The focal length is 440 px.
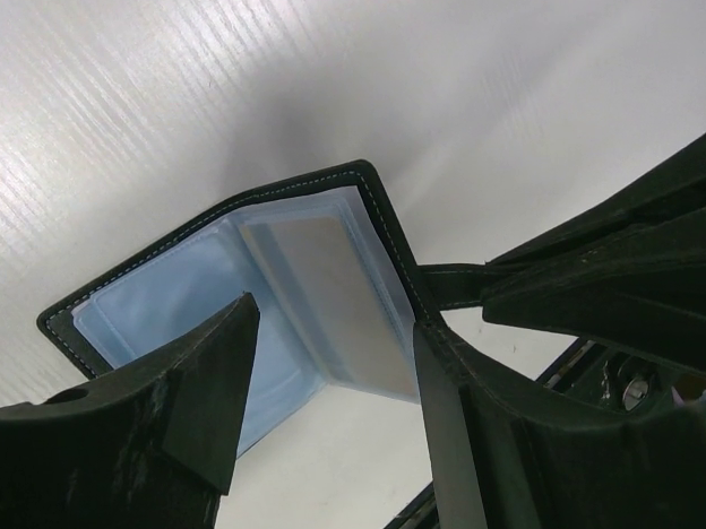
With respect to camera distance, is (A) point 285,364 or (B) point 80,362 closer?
(B) point 80,362

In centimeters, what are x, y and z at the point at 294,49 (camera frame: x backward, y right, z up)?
(-18.1, -2.4, 8.8)

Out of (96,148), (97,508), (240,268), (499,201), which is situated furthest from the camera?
(499,201)

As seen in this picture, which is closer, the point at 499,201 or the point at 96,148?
the point at 96,148

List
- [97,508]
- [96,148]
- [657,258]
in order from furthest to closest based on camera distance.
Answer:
[96,148], [657,258], [97,508]

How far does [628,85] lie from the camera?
0.273 m

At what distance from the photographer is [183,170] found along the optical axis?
0.173 metres

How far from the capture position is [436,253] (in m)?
0.236

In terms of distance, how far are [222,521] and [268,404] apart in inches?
2.72

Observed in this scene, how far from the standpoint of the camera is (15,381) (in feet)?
0.534

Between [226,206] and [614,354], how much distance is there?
12.01 inches

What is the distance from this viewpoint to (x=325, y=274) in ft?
0.536

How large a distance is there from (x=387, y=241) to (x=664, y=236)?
74mm

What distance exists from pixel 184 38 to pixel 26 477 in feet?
0.519

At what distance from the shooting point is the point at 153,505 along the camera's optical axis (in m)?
0.075

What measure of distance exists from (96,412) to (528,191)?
0.245 meters

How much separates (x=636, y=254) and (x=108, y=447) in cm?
11.2

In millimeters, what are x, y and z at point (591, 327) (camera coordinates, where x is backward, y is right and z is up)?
(-130, 71, -19)

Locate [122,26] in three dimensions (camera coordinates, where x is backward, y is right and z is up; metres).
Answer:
(-0.154, -0.080, 0.083)

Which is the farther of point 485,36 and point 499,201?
point 499,201

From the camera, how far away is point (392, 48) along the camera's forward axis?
19.9 centimetres

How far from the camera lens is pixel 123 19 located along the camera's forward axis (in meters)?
0.154

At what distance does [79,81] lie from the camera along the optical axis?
0.499 feet
